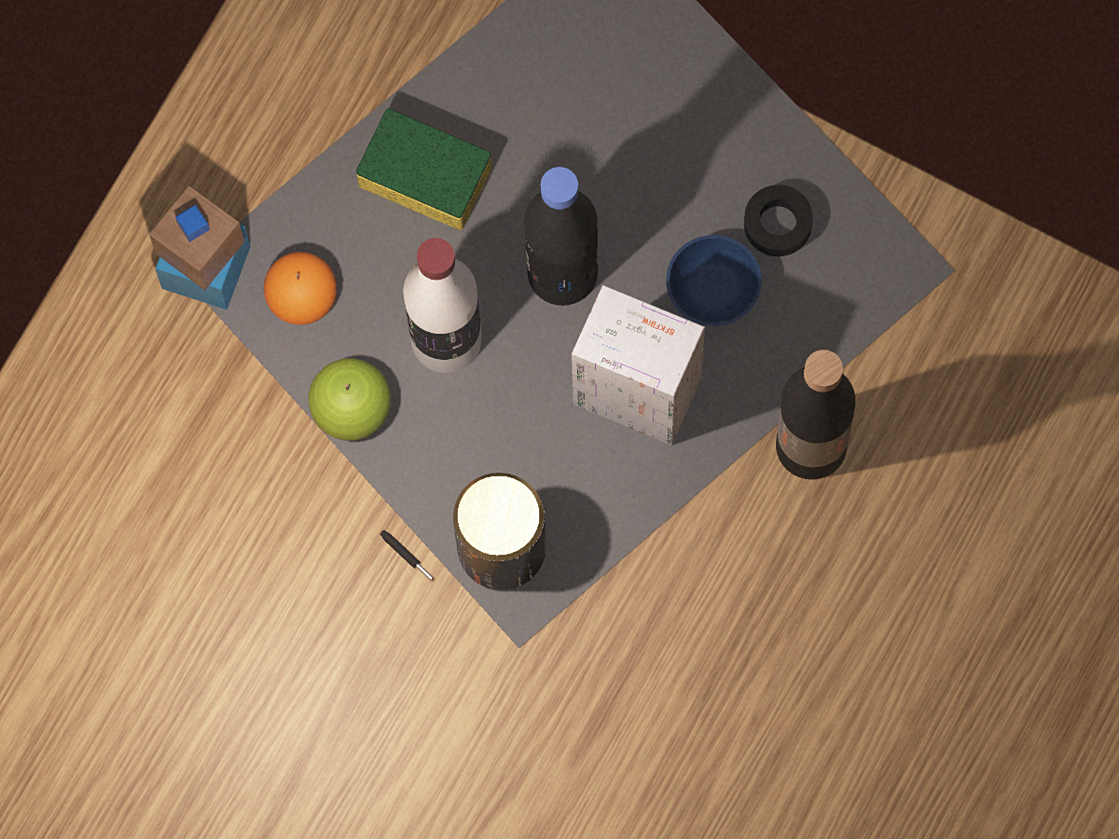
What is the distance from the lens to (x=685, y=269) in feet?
12.306

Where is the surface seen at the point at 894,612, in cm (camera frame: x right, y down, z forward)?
(27.8, 16.0, 368.0)

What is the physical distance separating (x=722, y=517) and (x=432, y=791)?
334 mm

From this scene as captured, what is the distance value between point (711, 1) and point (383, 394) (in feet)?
4.153

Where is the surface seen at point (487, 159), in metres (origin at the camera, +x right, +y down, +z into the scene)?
(-0.061, -0.220, 3.748)

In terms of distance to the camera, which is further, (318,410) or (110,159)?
(110,159)

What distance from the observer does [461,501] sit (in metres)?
3.595

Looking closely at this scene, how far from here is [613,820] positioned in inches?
143.12

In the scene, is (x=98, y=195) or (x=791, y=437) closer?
(x=791, y=437)

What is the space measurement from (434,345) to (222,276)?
0.628 feet

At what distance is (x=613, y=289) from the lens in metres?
3.598

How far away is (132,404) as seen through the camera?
3736mm

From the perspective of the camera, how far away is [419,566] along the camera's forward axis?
3.689 metres

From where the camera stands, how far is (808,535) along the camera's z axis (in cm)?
369.8

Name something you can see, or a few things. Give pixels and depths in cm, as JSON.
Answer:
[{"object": "bottle", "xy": [561, 240], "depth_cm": 360.3}]

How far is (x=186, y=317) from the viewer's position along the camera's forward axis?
3.756 meters

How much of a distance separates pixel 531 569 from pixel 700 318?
264 millimetres
